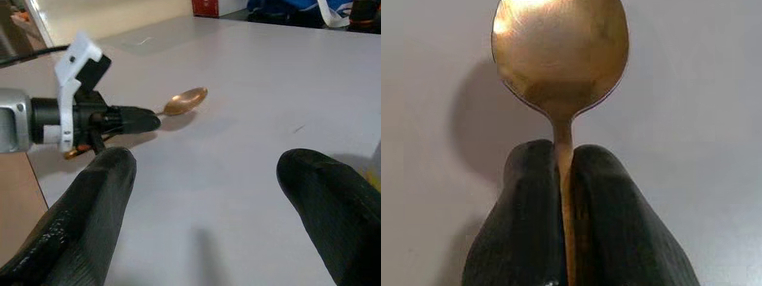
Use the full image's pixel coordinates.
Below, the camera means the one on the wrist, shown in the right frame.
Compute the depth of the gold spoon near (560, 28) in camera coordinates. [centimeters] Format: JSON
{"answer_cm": 12}
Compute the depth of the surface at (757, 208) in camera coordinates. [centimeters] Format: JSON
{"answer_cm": 12}
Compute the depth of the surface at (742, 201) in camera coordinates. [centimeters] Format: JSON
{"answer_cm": 13}
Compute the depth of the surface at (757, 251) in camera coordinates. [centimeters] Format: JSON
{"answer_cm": 12}
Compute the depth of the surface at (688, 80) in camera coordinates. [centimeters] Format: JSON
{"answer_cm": 15}
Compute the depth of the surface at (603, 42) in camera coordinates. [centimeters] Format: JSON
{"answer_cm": 12}
